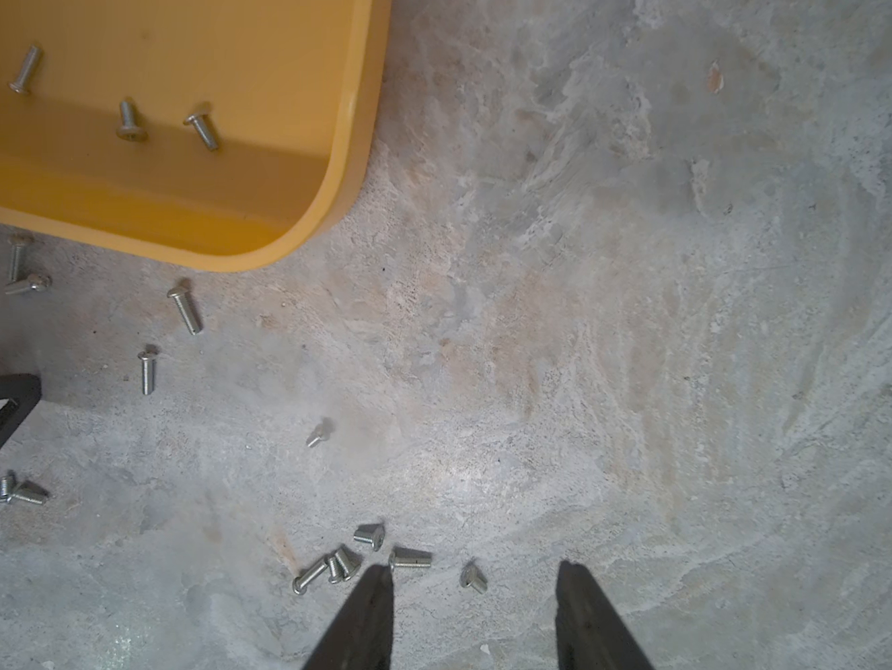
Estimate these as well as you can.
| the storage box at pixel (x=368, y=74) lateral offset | 41 millimeters left |
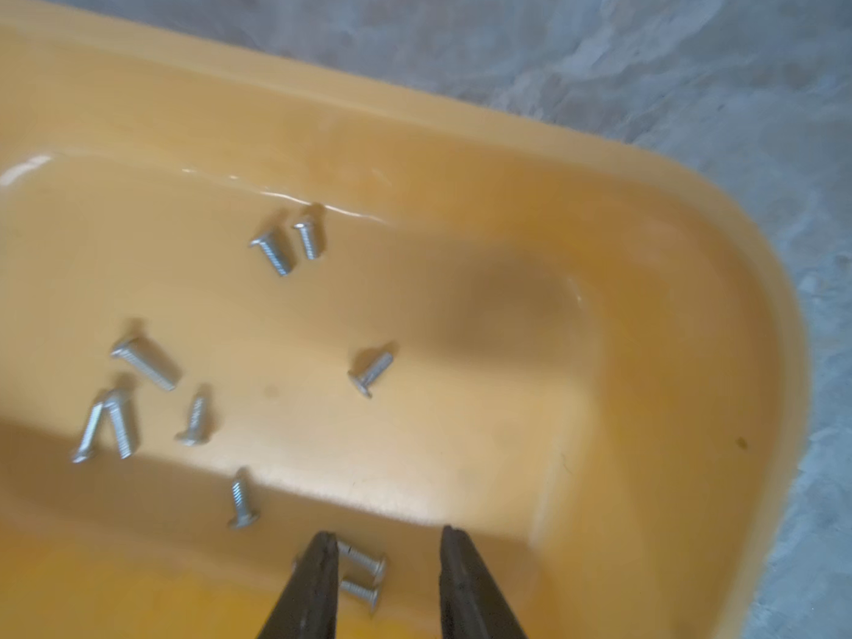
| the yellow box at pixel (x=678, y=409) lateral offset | 72 millimeters right |
